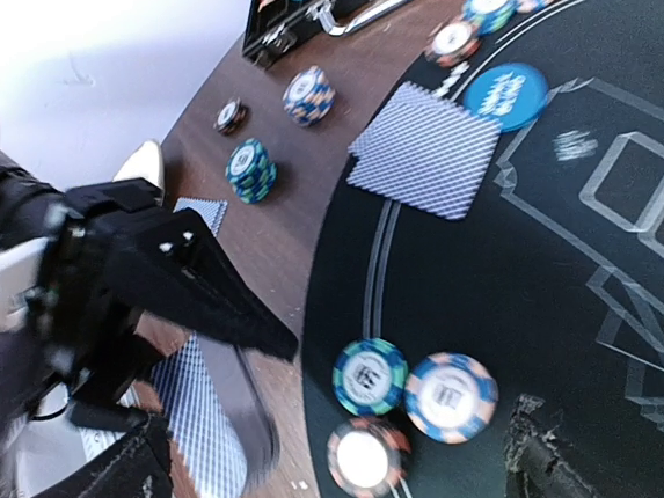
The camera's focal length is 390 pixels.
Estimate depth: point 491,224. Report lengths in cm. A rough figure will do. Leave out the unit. 19
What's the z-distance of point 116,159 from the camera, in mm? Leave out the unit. 533
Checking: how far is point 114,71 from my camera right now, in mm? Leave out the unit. 460
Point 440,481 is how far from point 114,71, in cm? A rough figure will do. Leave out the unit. 59
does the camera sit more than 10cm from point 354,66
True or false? true
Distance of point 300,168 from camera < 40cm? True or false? true
